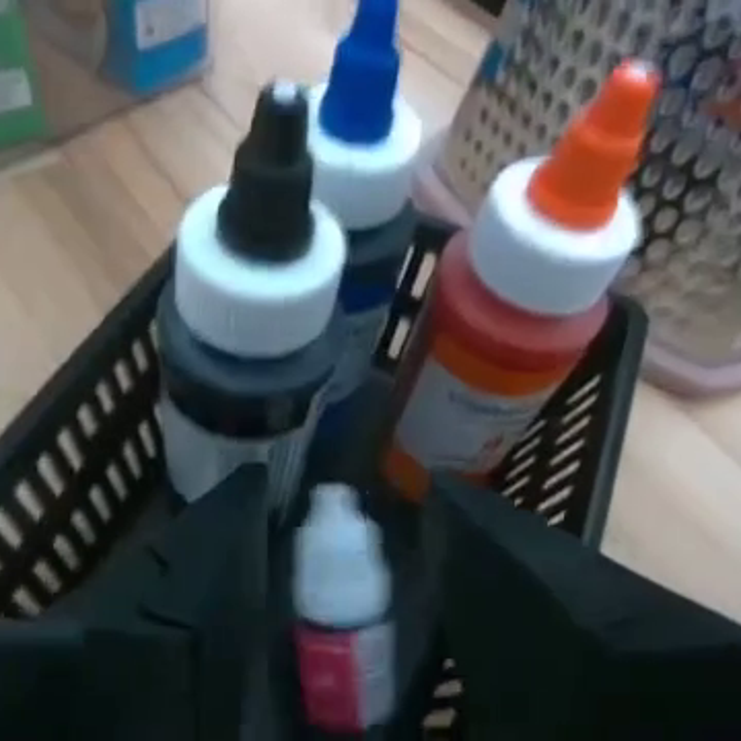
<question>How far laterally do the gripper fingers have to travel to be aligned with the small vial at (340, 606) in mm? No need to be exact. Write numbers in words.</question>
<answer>One millimetre to the left.</answer>
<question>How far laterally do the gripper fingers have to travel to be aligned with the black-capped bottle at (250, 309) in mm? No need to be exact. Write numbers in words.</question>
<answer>Seventeen millimetres to the left.</answer>
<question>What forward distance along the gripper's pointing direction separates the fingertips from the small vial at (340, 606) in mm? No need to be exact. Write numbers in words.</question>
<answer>Seventeen millimetres.</answer>
